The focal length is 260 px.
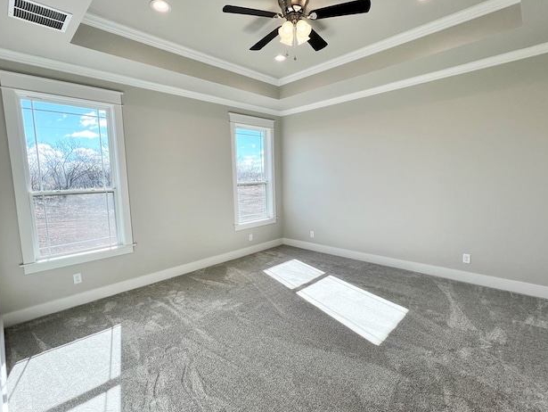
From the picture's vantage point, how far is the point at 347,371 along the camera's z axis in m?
1.93

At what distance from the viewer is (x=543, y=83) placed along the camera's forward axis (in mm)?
2755

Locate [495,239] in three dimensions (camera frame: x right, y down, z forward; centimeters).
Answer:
(268, 40, 315)

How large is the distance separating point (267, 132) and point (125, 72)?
2580 mm

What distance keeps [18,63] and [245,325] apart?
11.2 feet

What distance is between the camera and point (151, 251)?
3562 mm

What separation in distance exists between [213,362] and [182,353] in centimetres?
31

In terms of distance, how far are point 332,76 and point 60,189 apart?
367cm

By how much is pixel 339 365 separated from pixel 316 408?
44 cm

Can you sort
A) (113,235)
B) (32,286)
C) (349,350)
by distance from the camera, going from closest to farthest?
(349,350) < (32,286) < (113,235)

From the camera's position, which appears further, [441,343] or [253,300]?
[253,300]

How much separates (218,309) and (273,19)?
10.2ft

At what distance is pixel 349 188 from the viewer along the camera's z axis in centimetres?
438

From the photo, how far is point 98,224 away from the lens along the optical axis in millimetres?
3163

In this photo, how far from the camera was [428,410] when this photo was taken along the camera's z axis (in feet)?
5.26

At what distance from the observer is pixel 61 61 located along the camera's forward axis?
273cm

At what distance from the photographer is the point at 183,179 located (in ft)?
12.6

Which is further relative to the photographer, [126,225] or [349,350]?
[126,225]

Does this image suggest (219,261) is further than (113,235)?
Yes

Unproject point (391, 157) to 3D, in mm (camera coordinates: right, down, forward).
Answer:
(1753, -726, 3878)

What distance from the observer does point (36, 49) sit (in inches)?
96.9

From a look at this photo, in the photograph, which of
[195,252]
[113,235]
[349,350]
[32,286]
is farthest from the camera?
[195,252]

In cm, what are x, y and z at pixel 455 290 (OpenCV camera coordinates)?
(221, 102, 317)
